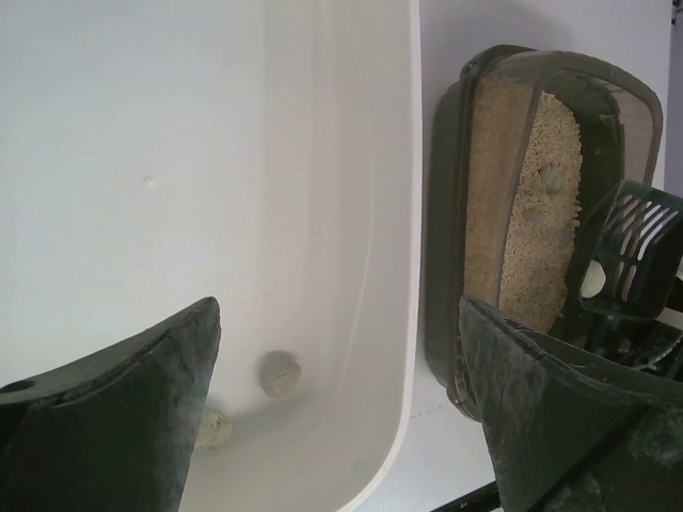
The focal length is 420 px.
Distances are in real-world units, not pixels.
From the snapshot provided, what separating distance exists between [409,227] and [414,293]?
47mm

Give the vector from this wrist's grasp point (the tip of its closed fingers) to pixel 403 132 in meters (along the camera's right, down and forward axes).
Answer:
(0.044, -0.106, 0.143)

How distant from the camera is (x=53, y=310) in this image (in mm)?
260

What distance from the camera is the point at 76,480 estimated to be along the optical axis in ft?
0.233

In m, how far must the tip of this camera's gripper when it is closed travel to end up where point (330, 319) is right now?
0.206

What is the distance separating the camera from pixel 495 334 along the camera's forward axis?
0.373 feet

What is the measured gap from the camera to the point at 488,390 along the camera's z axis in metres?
0.120

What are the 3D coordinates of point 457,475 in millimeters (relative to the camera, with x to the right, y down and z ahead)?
(125, 243, 458)

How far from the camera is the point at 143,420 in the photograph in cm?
9.3

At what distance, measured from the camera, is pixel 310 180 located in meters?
0.344

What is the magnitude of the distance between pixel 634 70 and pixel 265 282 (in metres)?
0.626

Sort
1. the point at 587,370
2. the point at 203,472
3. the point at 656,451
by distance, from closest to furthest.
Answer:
the point at 656,451, the point at 587,370, the point at 203,472

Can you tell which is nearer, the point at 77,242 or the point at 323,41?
the point at 77,242

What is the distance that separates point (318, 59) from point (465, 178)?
15.9cm

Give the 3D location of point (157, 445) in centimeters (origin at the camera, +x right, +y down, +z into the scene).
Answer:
(-4.5, 4.6, 10.0)

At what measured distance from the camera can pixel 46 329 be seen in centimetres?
25.8

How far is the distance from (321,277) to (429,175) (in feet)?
0.507

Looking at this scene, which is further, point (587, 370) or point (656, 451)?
point (587, 370)

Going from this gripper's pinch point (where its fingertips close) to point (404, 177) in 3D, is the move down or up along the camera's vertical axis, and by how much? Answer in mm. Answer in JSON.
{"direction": "up", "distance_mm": 74}

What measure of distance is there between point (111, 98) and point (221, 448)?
0.257 metres

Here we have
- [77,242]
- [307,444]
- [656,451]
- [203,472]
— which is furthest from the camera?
[307,444]

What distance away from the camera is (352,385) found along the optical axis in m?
0.337

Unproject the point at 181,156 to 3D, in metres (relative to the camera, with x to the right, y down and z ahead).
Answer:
(-0.115, -0.071, 0.293)

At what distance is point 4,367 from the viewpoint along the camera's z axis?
249 millimetres

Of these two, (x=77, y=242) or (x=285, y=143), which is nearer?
(x=77, y=242)

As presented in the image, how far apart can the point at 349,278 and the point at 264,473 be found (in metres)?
0.161

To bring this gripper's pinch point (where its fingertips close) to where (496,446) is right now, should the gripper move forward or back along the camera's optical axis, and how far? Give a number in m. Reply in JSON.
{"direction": "back", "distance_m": 0.035}
